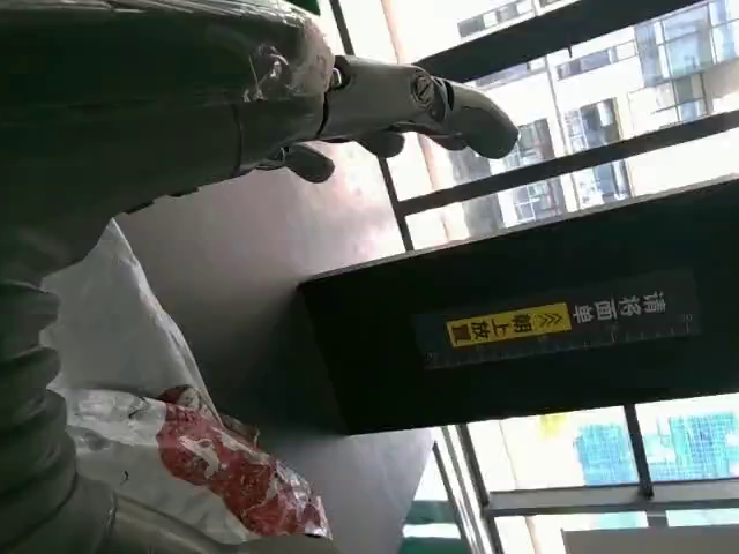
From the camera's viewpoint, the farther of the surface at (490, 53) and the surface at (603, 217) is the surface at (490, 53).
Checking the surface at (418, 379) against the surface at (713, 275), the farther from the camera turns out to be the surface at (418, 379).
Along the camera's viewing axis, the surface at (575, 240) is 332 millimeters out.
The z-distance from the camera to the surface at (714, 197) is 295 millimeters.
